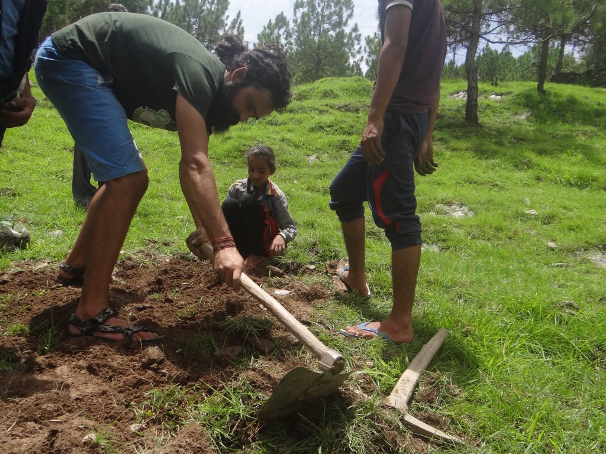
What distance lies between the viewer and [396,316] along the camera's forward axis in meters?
2.46

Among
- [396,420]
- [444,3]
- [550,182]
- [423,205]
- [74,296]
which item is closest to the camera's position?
[396,420]

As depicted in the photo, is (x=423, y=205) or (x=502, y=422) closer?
(x=502, y=422)

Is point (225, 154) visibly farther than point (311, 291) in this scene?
Yes

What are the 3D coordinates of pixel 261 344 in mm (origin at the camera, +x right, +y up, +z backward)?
(-205, -585, -2230)

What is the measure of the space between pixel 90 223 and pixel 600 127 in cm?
1275

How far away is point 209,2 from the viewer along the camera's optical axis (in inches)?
958

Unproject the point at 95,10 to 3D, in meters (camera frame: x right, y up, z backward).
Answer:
(-6.74, 7.03, -14.55)

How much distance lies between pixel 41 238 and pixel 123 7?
92.6 inches

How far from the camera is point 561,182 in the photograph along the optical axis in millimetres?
7938

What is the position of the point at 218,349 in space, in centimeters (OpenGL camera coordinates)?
(-41, -60, -220)

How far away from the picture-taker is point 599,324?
265 cm

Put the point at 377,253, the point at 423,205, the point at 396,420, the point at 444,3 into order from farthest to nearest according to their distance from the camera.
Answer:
the point at 444,3 → the point at 423,205 → the point at 377,253 → the point at 396,420

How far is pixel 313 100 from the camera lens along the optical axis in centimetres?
1309

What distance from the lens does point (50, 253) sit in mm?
3248

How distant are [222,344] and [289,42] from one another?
26.8 metres

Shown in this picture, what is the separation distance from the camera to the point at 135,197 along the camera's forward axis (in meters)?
2.16

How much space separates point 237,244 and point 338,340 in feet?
5.36

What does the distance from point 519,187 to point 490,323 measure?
5.60 metres

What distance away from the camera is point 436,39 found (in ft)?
8.27

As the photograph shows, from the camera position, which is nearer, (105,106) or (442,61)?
(105,106)

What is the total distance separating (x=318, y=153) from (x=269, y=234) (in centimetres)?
542

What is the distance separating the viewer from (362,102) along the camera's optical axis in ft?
39.9
